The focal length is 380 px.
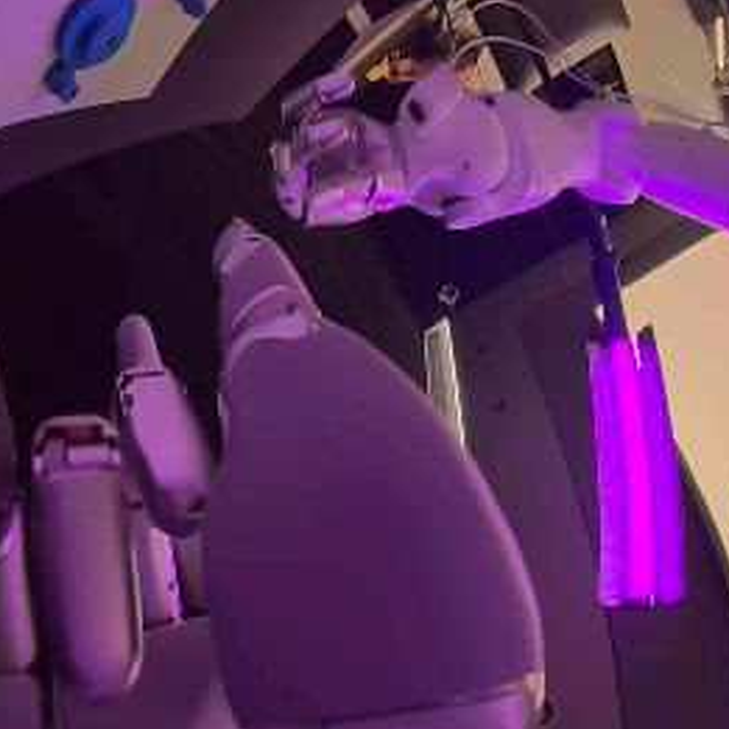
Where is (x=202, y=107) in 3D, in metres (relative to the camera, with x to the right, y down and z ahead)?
(-0.227, -0.324, 0.493)

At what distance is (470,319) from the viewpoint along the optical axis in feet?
9.541

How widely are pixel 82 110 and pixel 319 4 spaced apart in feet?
1.273

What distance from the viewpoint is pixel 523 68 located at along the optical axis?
1.273 m

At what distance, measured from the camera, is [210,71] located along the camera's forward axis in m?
0.407

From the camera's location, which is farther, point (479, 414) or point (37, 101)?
point (479, 414)

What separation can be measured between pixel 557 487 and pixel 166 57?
5.966ft

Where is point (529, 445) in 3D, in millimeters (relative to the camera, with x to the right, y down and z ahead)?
(842, 307, 1857)

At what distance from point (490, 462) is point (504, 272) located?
1.441 meters

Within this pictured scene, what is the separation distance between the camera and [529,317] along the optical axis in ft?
8.257

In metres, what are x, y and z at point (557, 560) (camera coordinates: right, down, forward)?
(0.808, 0.593, 1.393)

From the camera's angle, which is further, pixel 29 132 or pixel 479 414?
pixel 479 414

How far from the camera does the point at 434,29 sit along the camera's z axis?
4.989ft

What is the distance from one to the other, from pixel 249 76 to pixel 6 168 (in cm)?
43.5

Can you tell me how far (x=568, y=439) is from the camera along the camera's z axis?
1733mm

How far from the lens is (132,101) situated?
309 mm

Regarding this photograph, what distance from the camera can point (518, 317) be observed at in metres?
2.590

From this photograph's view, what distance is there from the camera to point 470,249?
288.6 cm

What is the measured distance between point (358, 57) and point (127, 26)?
1.604 metres

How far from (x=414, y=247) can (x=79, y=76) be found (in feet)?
9.175
